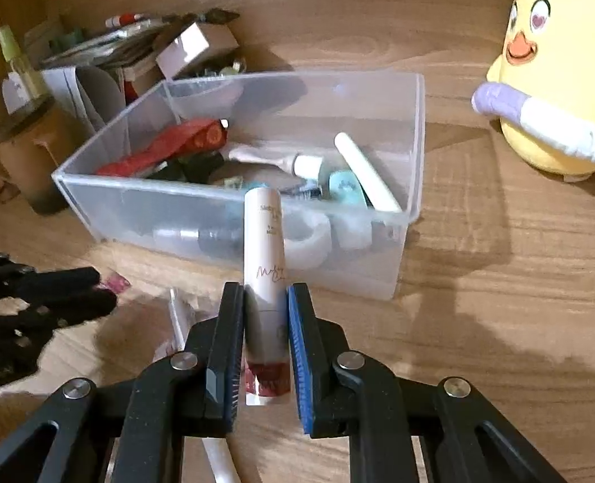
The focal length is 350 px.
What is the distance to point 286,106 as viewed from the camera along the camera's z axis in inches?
11.61

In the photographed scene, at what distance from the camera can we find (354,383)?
0.077 m

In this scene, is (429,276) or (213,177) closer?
(429,276)

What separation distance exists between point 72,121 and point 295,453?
0.394 meters

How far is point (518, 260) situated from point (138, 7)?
1.690 feet

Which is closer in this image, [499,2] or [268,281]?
[268,281]

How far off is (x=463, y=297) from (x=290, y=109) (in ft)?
0.700

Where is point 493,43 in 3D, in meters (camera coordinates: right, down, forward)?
(0.216, -0.201, 0.283)

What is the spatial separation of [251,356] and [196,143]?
0.230 metres

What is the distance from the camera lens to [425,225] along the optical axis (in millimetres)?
235

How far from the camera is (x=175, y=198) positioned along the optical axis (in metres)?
0.188

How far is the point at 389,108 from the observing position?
0.871 feet

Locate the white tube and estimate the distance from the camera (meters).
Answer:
(264, 263), 0.122 meters

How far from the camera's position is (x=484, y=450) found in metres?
0.058

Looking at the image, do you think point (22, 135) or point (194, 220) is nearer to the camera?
point (194, 220)

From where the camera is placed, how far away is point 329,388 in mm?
78

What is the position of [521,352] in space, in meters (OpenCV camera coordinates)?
(0.127, 0.065, 0.160)

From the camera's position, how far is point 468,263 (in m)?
0.207

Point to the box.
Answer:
(409, 149)
